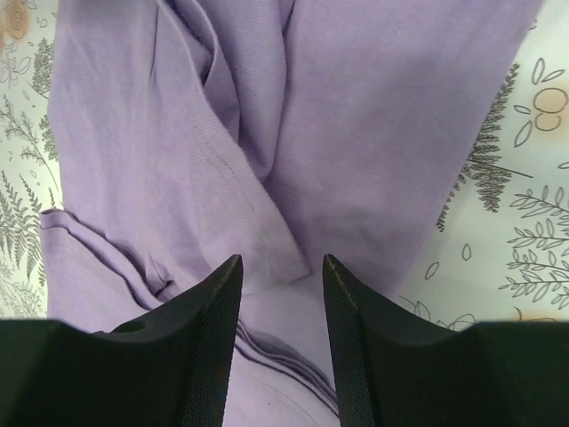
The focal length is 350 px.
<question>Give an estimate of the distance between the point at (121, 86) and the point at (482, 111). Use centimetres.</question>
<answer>18.2 cm</answer>
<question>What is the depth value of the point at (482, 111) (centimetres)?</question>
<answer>12.0 cm</answer>
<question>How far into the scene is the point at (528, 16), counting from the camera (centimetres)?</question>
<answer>10.9 cm</answer>
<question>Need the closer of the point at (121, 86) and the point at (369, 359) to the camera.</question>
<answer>the point at (369, 359)</answer>
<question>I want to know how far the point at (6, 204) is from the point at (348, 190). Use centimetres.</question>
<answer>31.6 cm</answer>
